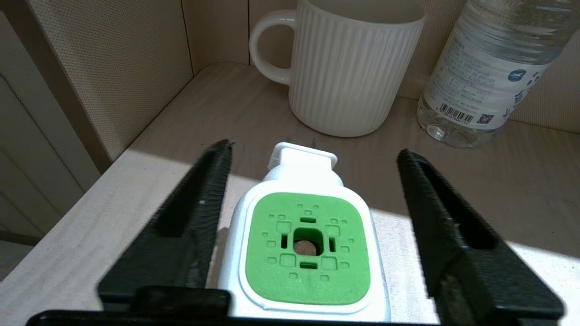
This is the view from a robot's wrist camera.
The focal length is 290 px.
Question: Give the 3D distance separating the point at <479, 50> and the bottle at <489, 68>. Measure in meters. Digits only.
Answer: 0.015

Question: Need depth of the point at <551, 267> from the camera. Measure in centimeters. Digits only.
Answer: 19.2

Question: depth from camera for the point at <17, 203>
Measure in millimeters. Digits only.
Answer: 655

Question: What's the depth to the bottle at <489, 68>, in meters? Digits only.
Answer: 0.207

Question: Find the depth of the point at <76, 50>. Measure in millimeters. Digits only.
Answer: 160

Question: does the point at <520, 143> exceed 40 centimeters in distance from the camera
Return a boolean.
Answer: false

